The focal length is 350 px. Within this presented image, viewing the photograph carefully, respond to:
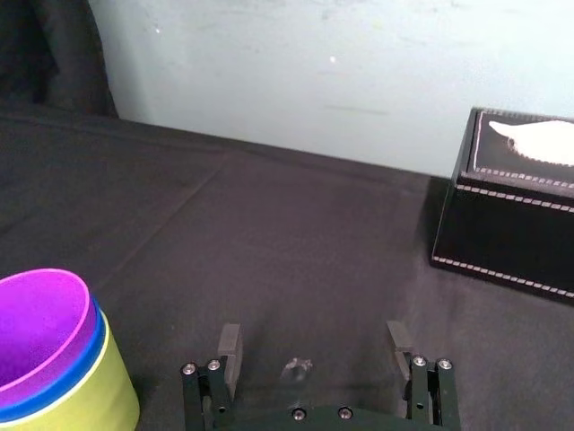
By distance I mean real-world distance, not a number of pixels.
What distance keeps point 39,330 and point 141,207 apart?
0.215 meters

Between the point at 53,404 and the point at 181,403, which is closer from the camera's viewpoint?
the point at 53,404

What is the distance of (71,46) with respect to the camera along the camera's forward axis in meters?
0.697

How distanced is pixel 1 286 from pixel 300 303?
0.190m

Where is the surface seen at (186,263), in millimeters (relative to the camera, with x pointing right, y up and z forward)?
(-94, -39, 321)

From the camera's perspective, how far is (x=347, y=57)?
2.068 ft

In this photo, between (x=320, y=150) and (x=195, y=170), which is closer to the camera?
(x=195, y=170)

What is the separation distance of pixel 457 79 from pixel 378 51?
141mm

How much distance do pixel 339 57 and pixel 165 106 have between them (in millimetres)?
465

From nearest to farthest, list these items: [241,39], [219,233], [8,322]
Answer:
[8,322], [219,233], [241,39]

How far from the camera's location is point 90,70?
2.362 feet

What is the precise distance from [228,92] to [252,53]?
0.112 meters

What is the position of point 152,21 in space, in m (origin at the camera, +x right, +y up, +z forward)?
(-0.297, 0.429, 0.751)

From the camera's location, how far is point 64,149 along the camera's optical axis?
0.500 m

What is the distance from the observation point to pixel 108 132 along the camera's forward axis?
0.536 metres

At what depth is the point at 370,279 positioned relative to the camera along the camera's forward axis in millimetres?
300

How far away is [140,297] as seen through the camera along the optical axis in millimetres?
293

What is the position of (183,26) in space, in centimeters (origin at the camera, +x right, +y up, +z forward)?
(-22.3, 40.5, 73.0)

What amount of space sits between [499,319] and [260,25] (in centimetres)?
63.1

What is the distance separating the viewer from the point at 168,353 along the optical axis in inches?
9.97

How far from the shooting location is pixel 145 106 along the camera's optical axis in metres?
0.903

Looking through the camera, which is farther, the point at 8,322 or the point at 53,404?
the point at 8,322

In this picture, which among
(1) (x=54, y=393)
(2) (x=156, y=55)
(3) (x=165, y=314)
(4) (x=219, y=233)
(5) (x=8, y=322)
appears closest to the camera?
(1) (x=54, y=393)
